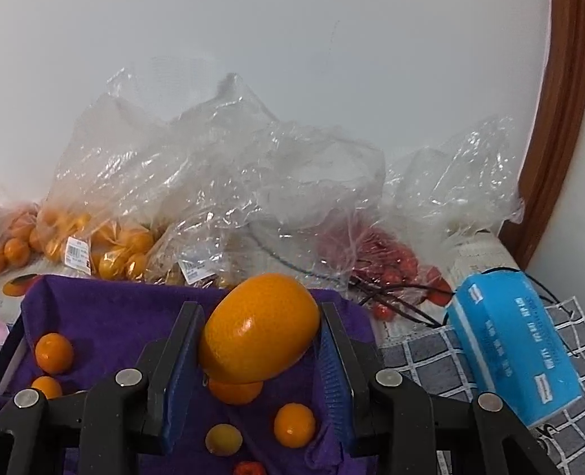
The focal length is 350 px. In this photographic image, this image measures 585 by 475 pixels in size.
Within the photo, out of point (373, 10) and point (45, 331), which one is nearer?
point (45, 331)

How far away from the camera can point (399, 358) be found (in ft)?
1.001

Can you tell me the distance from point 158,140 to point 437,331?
35.2 centimetres

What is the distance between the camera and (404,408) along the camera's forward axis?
0.221ft

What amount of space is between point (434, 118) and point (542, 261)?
0.306 metres

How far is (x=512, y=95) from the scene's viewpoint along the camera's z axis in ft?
1.269

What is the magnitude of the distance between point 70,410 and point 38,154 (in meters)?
0.467

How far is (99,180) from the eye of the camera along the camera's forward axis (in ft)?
1.142

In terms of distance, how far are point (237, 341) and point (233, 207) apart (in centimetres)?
23.5

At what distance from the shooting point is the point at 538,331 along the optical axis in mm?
247

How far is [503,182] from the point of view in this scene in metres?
0.341

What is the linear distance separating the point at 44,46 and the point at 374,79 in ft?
1.339

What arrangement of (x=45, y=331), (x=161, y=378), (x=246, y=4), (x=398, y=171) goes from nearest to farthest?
(x=161, y=378), (x=45, y=331), (x=246, y=4), (x=398, y=171)

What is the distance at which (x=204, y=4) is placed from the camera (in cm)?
30.4

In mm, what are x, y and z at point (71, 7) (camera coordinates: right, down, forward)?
(-248, -267, 275)

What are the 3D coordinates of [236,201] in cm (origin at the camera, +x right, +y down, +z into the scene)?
(-5.2, -3.4, 31.8)

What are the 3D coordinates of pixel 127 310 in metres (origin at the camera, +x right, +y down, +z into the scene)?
(-0.167, 0.077, 0.323)

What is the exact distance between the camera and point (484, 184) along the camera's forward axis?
348 millimetres

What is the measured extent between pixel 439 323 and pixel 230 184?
25.2 cm

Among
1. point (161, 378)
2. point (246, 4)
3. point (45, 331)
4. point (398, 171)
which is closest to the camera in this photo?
point (161, 378)

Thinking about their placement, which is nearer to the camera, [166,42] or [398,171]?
[166,42]

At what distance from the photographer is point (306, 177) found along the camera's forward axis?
0.741 feet
